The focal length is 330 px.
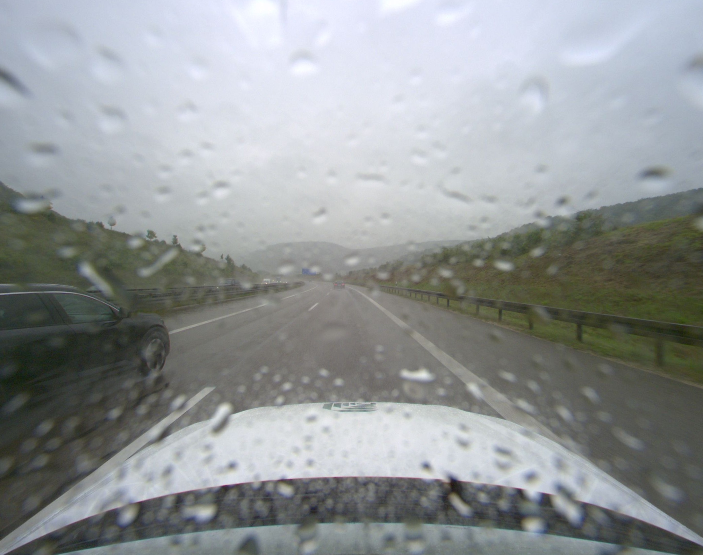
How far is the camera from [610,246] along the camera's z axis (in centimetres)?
1638

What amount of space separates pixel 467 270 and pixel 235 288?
23.4 metres

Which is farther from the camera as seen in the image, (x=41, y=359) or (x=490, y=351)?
(x=490, y=351)

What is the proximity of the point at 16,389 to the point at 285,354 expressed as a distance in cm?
426

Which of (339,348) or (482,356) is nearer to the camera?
(482,356)

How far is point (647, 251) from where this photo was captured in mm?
13520

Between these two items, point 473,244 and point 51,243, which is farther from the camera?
point 51,243

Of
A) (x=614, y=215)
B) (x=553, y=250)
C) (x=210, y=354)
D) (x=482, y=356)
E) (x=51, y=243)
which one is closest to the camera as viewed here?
(x=482, y=356)

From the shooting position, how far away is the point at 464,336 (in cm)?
851

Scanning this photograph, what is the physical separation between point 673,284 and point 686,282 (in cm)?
32

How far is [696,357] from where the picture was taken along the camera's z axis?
695 cm

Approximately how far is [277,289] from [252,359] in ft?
150

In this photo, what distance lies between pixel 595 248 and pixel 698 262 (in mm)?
6873

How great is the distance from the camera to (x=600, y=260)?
15.5 m

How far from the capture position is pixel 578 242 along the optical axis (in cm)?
2004

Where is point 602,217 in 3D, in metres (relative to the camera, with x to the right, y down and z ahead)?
(14.36, -3.39, 19.02)

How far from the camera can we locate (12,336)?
10.1ft

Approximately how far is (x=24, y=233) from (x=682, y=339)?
69.8 metres

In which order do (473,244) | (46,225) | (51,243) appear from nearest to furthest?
(473,244)
(51,243)
(46,225)

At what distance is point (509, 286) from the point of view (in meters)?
20.0

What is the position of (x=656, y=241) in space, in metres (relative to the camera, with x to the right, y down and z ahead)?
(12.76, -1.50, 13.92)

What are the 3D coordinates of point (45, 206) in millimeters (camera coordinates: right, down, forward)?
(-62991, -14379, 65675)

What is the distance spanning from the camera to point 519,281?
1980cm
